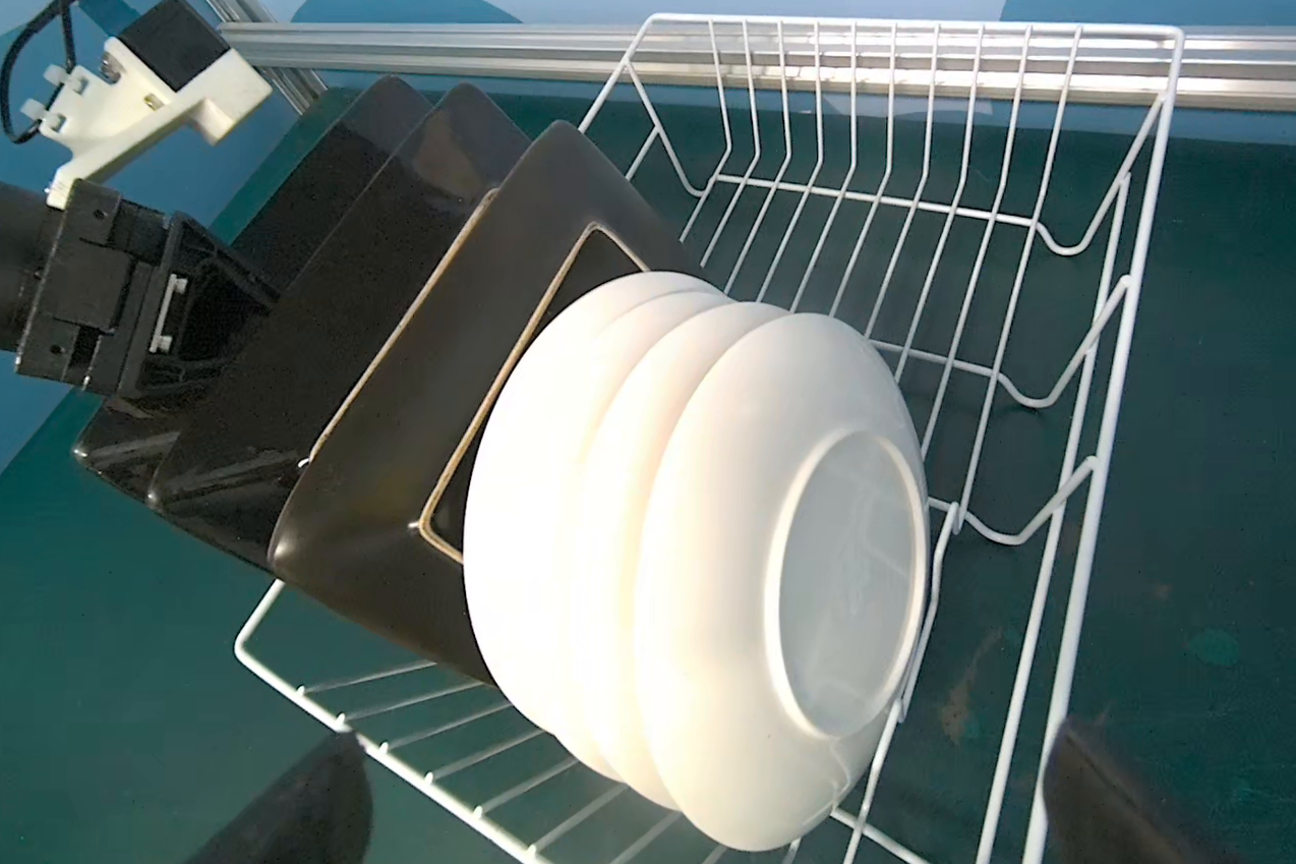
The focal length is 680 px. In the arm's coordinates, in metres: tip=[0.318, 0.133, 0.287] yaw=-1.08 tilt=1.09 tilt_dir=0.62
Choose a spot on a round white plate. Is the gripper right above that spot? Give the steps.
Round white plate: at (783, 555)
Going straight down, the gripper lands at: (833, 837)
Gap right in the image ≈ 0.003 m
Gap up in the image ≈ 0.073 m
Image right, in the arm's axes = (cos(yaw), sin(yaw)) = (cos(-1.08), sin(-1.08)) = (0.471, -0.882)
Image up, in the arm's axes = (-sin(yaw), cos(yaw)) = (0.882, 0.471)
Move = gap right × image right + gap up × image up = 0.003 × (0.471, -0.882) + 0.073 × (0.882, 0.471) = (0.066, 0.032) m
New position = tip + move = (0.318, 0.133) + (0.066, 0.032) = (0.384, 0.165) m
Distance to move = √(0.066² + 0.032²) = 0.073 m
Lined up (within 0.02 m)? 0.073 ≥ 0.02, so no
